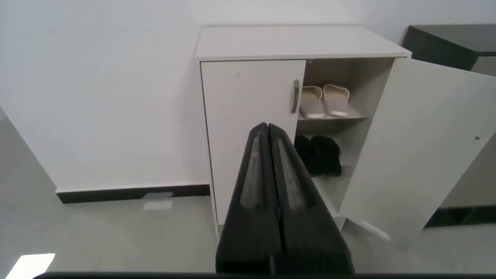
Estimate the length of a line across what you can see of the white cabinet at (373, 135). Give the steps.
Actual span ≈ 69.5 cm
Edge pixels: (206, 115), (479, 149)
Apparent span = sqrt((479 - 206)^2 + (149 - 115)^2) = 275 px
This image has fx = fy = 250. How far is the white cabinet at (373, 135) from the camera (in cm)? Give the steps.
Depth = focal length * actual span / apparent span = 250 * 69.5 / 275 = 63.2 cm
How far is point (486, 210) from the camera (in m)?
1.106
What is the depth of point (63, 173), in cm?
106.9
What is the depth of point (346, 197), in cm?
95.3
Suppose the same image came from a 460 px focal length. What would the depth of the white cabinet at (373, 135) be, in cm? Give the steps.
Depth = focal length * actual span / apparent span = 460 * 69.5 / 275 = 116.3 cm
